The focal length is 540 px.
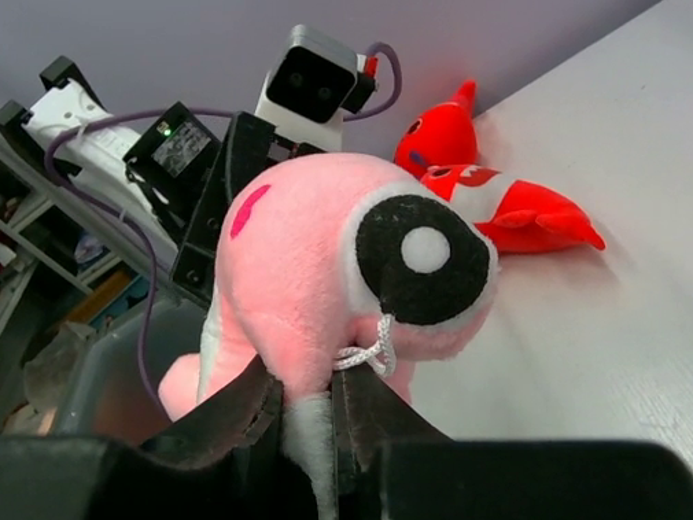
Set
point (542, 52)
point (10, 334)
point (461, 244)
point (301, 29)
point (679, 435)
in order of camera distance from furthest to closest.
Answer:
point (10, 334), point (542, 52), point (679, 435), point (301, 29), point (461, 244)

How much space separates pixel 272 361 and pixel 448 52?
74.9 cm

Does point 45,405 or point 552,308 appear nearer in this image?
point 552,308

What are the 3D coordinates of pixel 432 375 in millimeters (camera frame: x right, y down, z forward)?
(85, 114, 536)

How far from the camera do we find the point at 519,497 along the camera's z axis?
0.032m

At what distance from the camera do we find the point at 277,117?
0.320 meters

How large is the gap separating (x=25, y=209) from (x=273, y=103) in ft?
8.545

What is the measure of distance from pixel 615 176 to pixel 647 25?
0.911 feet

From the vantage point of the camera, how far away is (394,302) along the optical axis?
0.121m

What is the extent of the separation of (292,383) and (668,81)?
0.673 meters

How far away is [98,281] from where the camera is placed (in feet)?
8.467

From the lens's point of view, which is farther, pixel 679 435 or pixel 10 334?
pixel 10 334

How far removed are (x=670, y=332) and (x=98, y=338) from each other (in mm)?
987

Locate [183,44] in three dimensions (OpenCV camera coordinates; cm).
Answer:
(-22.1, -29.1, 72.9)

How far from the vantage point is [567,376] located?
455 millimetres

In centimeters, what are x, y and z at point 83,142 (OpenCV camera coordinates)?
(-23.6, -10.6, 47.9)

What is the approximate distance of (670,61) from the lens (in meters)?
0.638

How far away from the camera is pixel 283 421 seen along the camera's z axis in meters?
0.082

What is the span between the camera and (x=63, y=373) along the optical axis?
4.436ft

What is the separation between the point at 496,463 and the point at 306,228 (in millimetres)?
98

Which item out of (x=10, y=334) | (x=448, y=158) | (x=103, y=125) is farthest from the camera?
(x=10, y=334)

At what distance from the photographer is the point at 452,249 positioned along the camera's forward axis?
0.124 m
